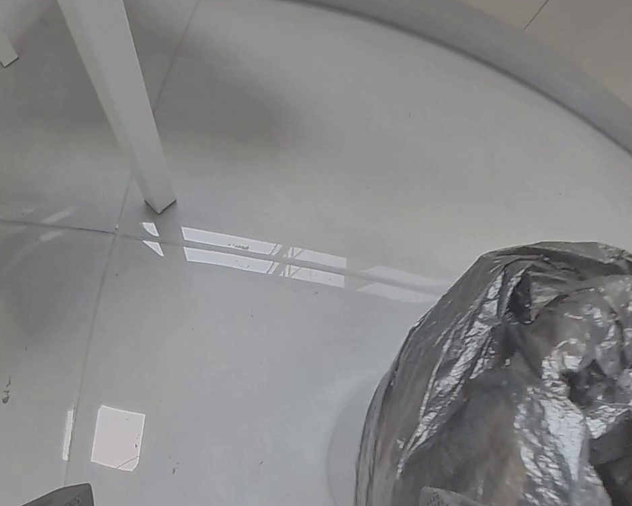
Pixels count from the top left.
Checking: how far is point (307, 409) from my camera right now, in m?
0.309 metres
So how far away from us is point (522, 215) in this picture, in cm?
48.0 centimetres
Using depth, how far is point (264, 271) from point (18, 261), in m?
0.265 metres
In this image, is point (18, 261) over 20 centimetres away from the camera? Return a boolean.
true
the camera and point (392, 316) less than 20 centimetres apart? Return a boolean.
false
